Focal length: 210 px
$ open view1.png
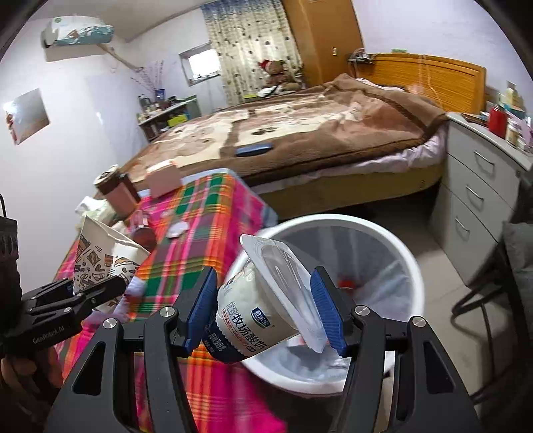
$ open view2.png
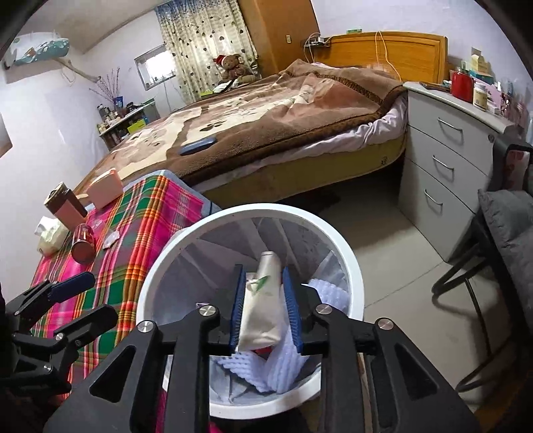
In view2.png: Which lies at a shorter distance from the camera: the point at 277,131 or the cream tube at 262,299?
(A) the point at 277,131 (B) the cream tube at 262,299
(B) the cream tube at 262,299
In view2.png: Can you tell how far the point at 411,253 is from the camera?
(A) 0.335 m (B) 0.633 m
(B) 0.633 m
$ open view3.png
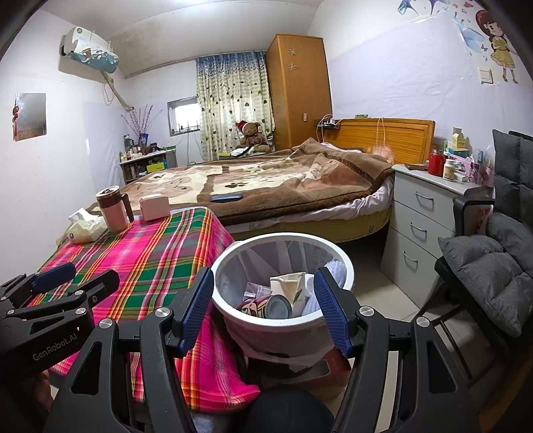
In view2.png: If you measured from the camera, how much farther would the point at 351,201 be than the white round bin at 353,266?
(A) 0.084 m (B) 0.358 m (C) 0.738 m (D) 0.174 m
(C) 0.738 m
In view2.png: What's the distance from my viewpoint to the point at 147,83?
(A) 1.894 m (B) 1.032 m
(A) 1.894 m
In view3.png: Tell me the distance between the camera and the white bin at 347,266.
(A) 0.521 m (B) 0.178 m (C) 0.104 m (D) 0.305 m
(D) 0.305 m
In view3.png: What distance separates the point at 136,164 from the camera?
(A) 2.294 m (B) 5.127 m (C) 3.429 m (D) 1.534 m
(A) 2.294 m
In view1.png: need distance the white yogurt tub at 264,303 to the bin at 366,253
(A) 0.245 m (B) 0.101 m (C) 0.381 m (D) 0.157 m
(A) 0.245 m
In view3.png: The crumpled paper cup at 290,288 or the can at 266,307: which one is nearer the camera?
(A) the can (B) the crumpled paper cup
(A) the can
